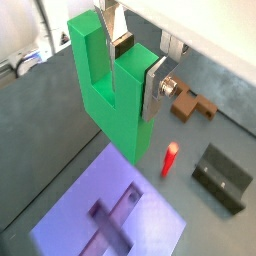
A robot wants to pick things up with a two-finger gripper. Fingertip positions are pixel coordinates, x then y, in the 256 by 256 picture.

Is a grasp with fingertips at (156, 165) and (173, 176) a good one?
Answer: No

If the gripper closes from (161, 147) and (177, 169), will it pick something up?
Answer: Yes

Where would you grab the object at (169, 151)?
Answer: [[161, 152], [178, 162]]

